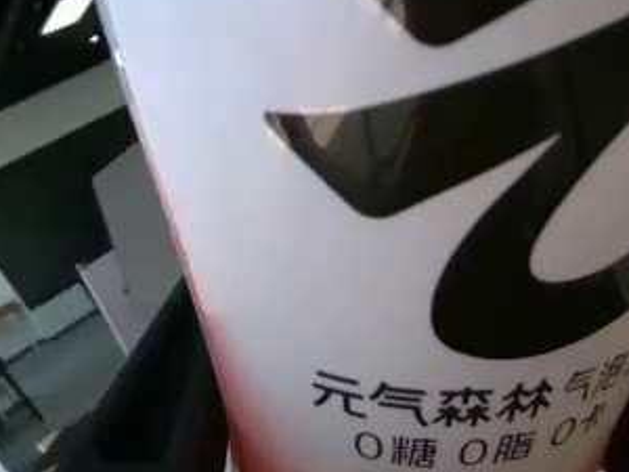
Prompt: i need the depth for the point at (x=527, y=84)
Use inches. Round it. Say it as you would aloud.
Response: Two inches

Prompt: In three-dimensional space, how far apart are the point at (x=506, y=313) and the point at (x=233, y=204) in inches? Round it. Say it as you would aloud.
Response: One inch

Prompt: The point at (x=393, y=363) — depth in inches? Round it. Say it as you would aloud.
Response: Three inches

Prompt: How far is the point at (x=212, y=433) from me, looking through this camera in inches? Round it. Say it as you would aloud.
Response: Four inches

